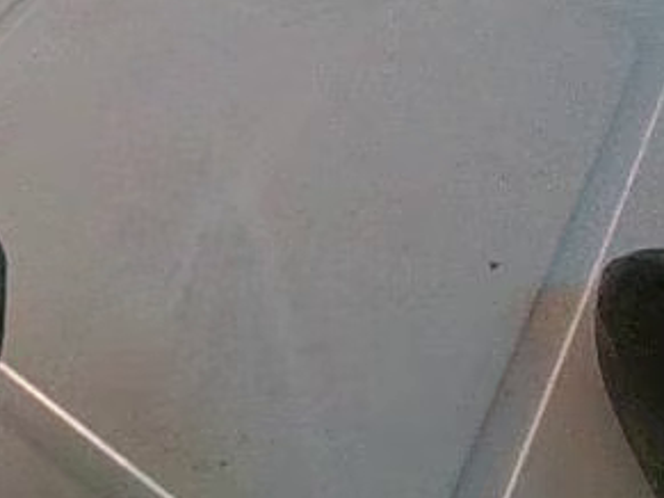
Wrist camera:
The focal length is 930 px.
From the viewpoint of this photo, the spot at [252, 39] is 15.2 cm away.
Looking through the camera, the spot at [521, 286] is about 11.7 cm away.
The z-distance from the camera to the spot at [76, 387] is 11.2 cm.
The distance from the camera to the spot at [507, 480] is 10.2 cm.
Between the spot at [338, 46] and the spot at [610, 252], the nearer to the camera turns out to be the spot at [610, 252].
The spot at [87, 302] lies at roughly 12.0 cm from the camera.
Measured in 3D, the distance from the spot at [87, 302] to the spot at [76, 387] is 1.3 cm.
